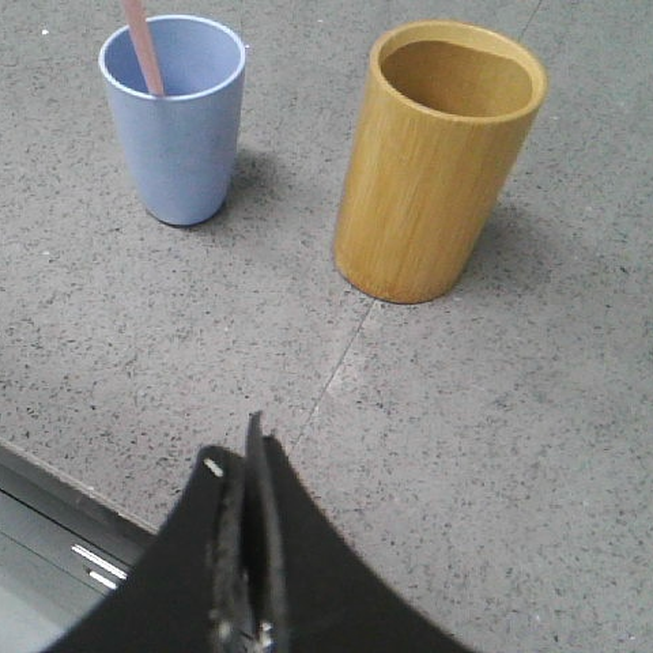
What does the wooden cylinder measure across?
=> Around 78 millimeters across.
